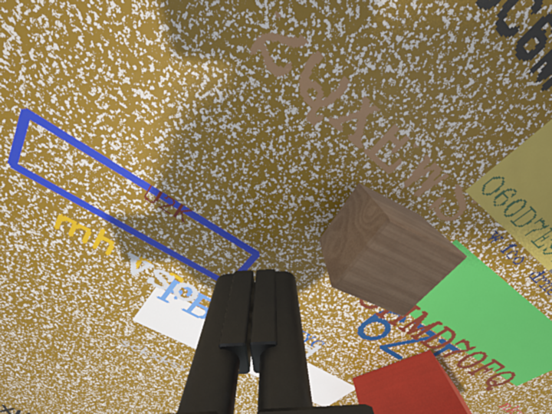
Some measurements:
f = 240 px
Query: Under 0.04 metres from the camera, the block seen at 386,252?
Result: no
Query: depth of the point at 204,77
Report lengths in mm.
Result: 80 millimetres
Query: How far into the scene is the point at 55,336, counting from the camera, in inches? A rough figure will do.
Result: 6 inches
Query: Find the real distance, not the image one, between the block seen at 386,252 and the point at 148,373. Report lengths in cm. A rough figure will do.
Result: 17 centimetres
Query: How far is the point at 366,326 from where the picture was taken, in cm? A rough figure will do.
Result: 13 centimetres
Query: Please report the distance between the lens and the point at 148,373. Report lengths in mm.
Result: 156 millimetres
